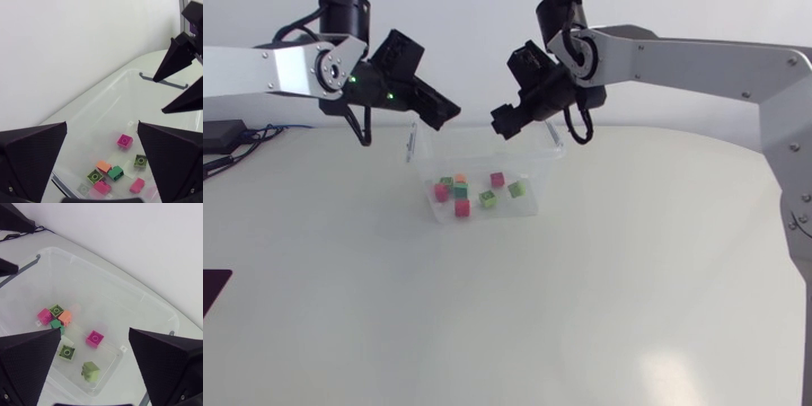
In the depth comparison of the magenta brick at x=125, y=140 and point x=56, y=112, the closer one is the magenta brick at x=125, y=140.
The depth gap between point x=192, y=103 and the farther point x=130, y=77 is 7 in.
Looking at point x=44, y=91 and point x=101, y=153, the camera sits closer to point x=101, y=153.
